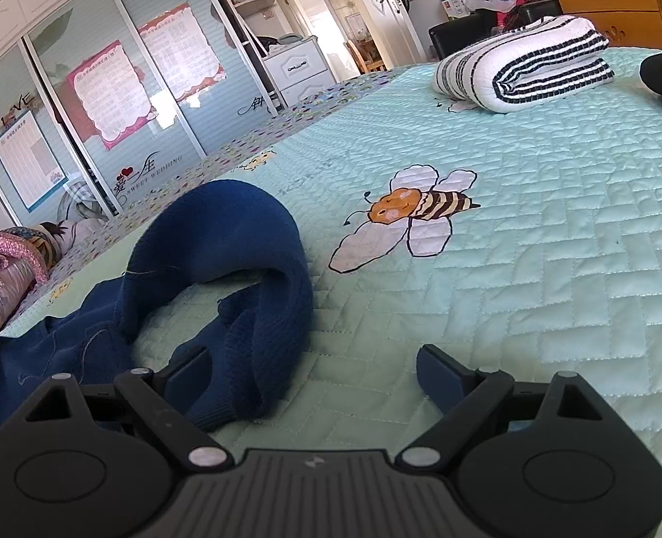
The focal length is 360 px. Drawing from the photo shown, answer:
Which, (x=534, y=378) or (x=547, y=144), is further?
(x=547, y=144)

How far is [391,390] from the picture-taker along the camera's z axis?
13.8cm

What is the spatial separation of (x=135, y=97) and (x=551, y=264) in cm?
245.2

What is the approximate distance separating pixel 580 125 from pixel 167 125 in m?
2.326

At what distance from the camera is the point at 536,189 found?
0.663 ft

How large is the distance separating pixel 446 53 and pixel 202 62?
4.913 feet

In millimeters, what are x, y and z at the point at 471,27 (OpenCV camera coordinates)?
(700, -1169, 1387)

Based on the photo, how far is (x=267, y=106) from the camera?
220.2 cm

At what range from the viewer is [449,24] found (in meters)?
1.387

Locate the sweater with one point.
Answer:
(238,260)

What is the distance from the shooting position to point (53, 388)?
0.067m

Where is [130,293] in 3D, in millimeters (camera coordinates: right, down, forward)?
(-172, 21, 278)

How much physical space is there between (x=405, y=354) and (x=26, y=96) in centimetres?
277.5

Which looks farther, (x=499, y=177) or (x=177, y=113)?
(x=177, y=113)

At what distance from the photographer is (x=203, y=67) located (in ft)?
6.452

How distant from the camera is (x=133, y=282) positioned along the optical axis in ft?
0.909

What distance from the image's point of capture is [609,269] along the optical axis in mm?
127

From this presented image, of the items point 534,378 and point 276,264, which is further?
point 276,264
